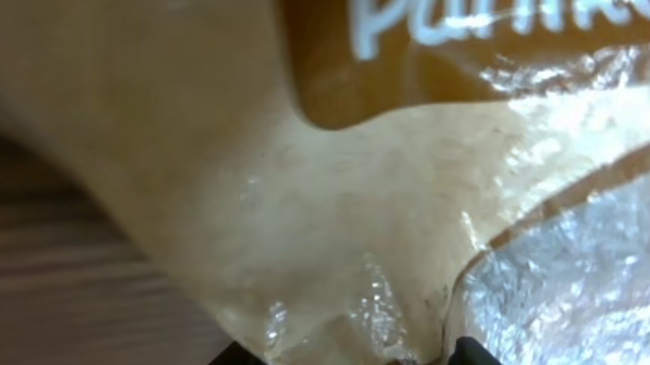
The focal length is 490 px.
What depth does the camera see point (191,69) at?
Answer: 8.4cm
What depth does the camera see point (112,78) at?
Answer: 8.1cm
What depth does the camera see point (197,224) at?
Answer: 9.9cm
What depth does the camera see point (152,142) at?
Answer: 8.9cm
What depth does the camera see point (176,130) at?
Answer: 8.9cm
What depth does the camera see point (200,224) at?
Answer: 9.9cm
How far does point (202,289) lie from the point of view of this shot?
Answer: 10.6cm
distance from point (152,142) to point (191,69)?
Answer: 1.5cm
